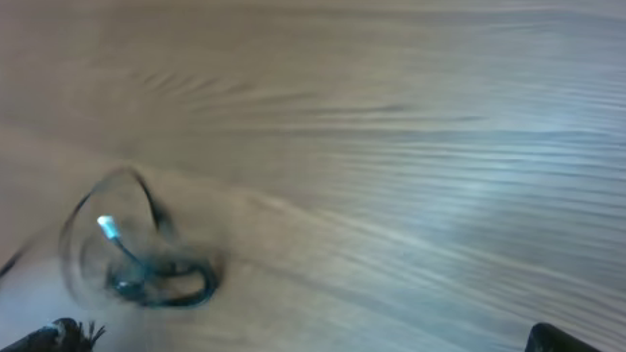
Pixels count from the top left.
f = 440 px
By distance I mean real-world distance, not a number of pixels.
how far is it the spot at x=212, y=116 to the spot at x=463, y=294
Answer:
339 mm
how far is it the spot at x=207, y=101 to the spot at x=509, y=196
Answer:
351 mm
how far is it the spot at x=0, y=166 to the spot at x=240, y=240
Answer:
467 mm
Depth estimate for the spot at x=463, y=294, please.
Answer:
396 mm
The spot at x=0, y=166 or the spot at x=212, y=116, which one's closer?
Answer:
the spot at x=212, y=116
